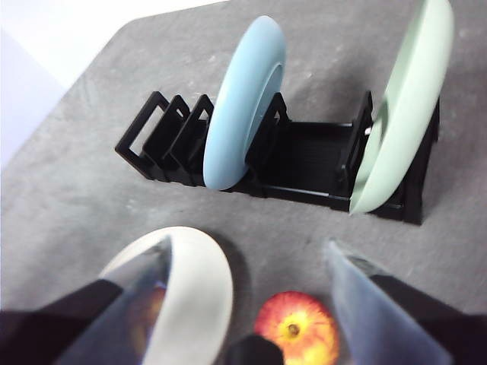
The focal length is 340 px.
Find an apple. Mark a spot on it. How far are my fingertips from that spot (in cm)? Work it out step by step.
Where the fingertips would meet: at (249, 247), depth ≈ 13.4 cm
Apple: at (293, 319), depth ≈ 28.3 cm
Ahead = object depth − fingertip depth = 28.3 − 13.4 = 14.9 cm
Right of the fingertips ≈ 3.6 cm
Down from the fingertips ≈ 8.8 cm
Distance = √(ahead² + right² + down²) = √(14.9² + 3.6² + 8.8²) = 17.7 cm
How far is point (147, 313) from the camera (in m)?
0.106
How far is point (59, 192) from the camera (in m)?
0.636
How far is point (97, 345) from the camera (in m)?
0.078
